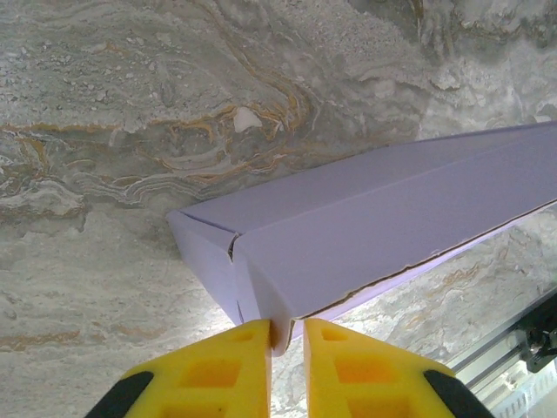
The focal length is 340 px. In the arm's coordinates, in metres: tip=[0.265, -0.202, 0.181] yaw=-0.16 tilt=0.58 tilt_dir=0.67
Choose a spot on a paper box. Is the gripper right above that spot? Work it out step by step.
Paper box: at (310, 243)
Spot straight below the gripper: (287, 338)
Offset right in the picture ~ 0.015 m
Offset up in the picture ~ 0.024 m
Picture right, in the arm's axes = (cos(yaw), sin(yaw)) = (cos(-0.16), sin(-0.16)) = (0.987, -0.159)
Picture up, in the arm's axes = (-sin(yaw), cos(yaw)) = (0.159, 0.987)
Move = offset right * picture right + offset up * picture up = 0.015 * (0.987, -0.159) + 0.024 * (0.159, 0.987) = (0.019, 0.021) m
New position = tip + move = (0.265, -0.202) + (0.019, 0.021) = (0.284, -0.181) m
Distance to move = sqrt(0.019**2 + 0.021**2) = 0.028 m
Lined up (within 0.02 m)? 0.028 >= 0.02, so no
